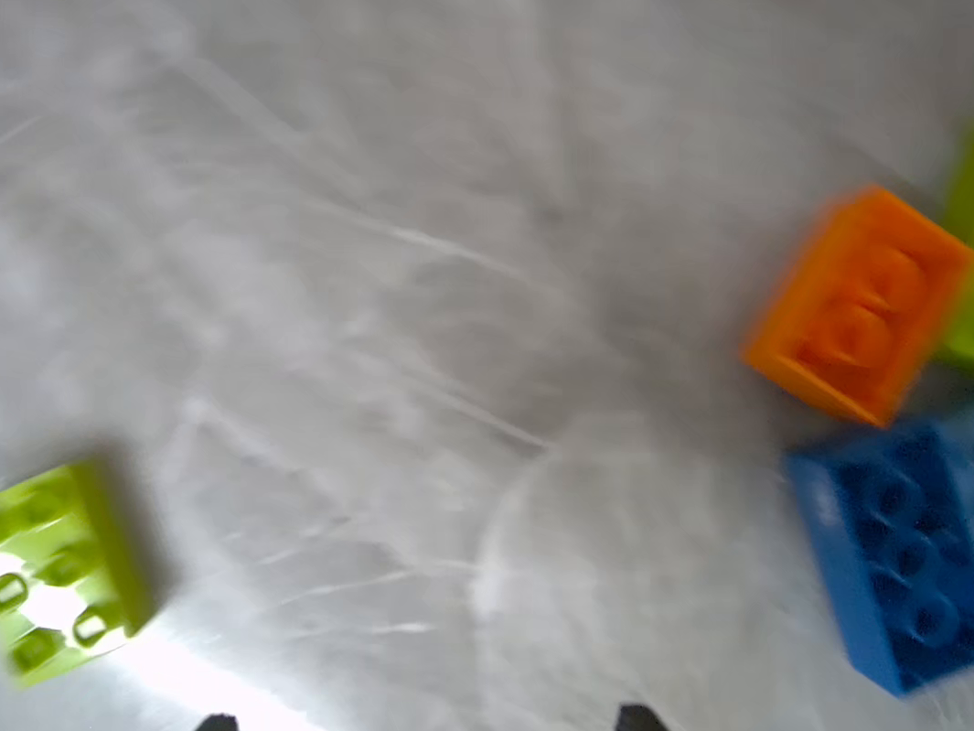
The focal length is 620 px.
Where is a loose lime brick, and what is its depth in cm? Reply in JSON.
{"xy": [55, 569], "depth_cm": 16.0}
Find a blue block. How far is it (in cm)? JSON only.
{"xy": [952, 537], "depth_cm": 16.7}
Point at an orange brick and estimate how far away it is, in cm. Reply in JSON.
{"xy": [864, 306], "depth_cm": 16.1}
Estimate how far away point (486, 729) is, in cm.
18.6
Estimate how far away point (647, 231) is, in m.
0.179
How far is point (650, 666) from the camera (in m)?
0.186
